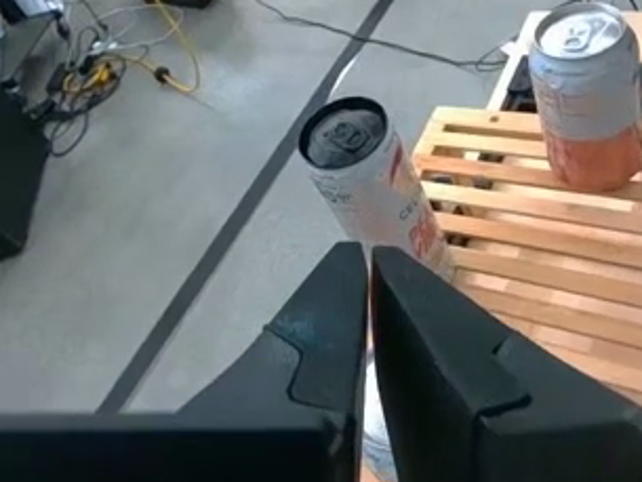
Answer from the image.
Q1. Would a 4 cm slot accommodate the canned beverage @ (586, 45) widthwise?
A1. no

Q2. Before I go further, how long is the canned beverage @ (586, 45)? Answer in a sentence.
A2. Judging from the image, the canned beverage @ (586, 45) is about 12.7 cm long.

